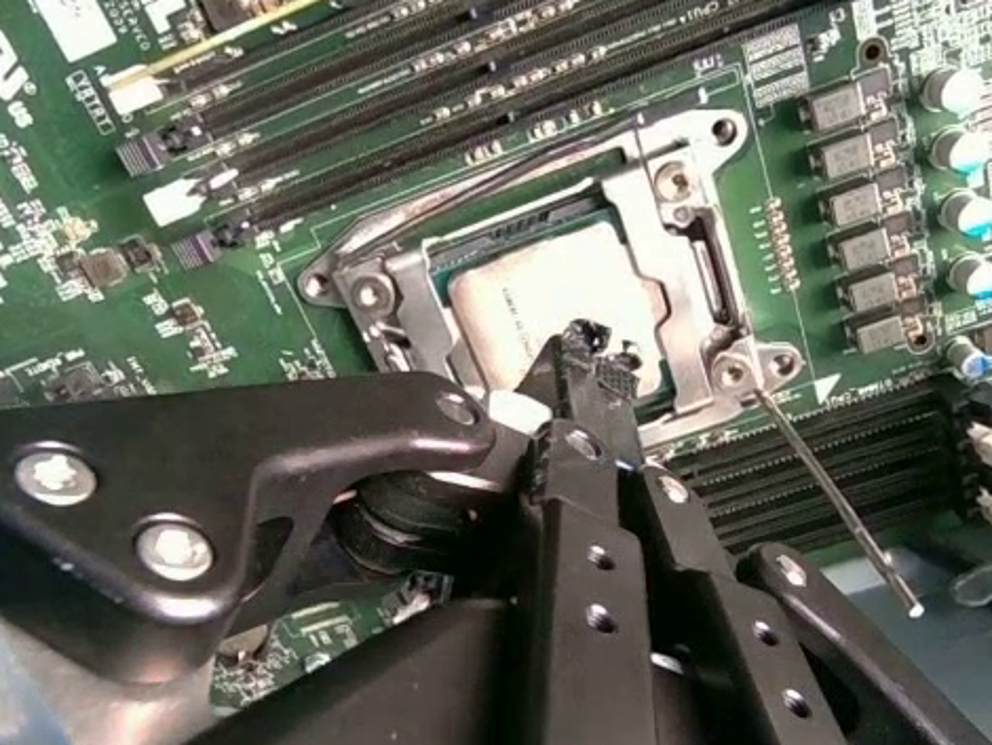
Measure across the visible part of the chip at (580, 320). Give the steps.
Physical size ~ 4.3 cm
Opposite edges: (474, 356), (658, 295)
Apparent size = sqrt((658 - 474)**2 + (356 - 295)**2) = 194 px
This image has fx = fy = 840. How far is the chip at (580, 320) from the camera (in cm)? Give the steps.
Distance from the camera = focal length * physical size / apparent size = 840 * 4.3 / 194 = 18.6 cm
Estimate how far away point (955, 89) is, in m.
0.162
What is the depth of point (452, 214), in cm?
17.9
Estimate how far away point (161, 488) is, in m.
0.078
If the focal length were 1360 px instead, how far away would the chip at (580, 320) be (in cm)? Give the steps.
Distance from the camera = focal length * physical size / apparent size = 1360 * 4.3 / 194 = 30.1 cm
